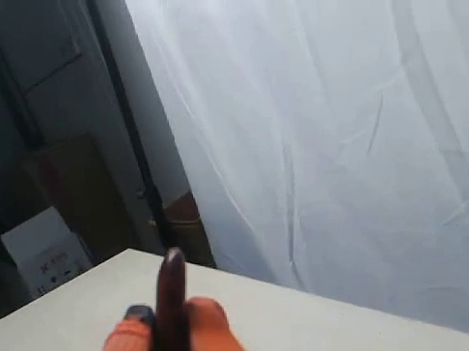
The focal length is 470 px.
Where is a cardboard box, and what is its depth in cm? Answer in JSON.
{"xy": [47, 253], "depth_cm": 150.8}
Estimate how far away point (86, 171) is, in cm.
172.5
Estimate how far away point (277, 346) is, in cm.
41.5
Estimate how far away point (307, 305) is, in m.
0.46
